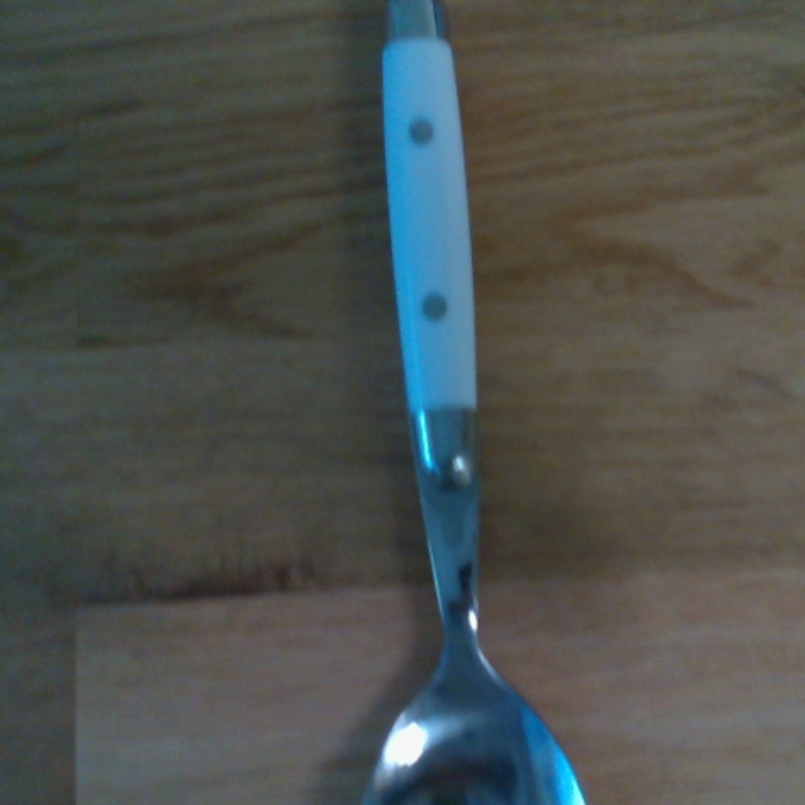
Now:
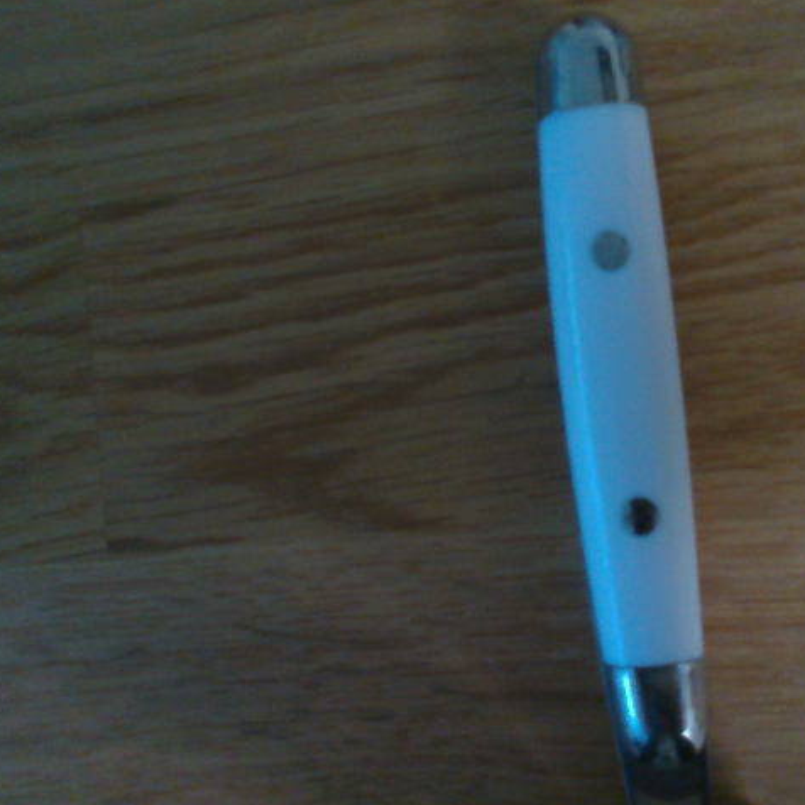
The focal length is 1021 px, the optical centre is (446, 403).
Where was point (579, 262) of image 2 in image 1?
[402, 139]
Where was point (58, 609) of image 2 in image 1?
[40, 383]
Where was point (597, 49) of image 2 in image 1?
[418, 4]
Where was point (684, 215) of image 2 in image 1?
[484, 130]
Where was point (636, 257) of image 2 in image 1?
[438, 137]
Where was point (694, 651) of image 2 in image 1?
[470, 404]
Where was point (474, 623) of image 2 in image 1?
[330, 401]
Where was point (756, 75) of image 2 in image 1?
[535, 39]
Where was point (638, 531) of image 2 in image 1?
[433, 319]
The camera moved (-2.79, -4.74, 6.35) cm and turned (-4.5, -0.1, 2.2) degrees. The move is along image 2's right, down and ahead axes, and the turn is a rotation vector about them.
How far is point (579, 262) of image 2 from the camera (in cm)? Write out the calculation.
In image 1: (402, 139)
Lens distortion: small
Without the rotation = (402, 139) rotated by (4.5, 0.1, -2.2) degrees = (391, 53)
Shift in y = 53 - 262 = -209 px
Pixels from centre = 53 - 403 = -350 px
Depth = (focal length * move down - pixels from centre * move ahead) / shift = (1021 * (-4.74) - (-350) * 6.35) / (-209) = (-4839.54 - (-2222.5)) / (-209) = -2617.04 / (-209) = 12.5 cm
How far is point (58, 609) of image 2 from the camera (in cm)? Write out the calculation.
In image 1: (40, 383)
Lens distortion: small
Without the rotation = (40, 383) rotated by (4.5, 0.1, -2.2) degrees = (38, 318)
Shift in y = 318 - 609 = -291 px
Pixels from centre = 318 - 403 = -85 px
Depth = (focal length * move down - pixels from centre * move ahead) / shift = (1021 * (-4.74) - (-85) * 6.35) / (-291) = (-4839.54 - (-539.75)) / (-291) = -4299.79 / (-291) = 14.8 cm
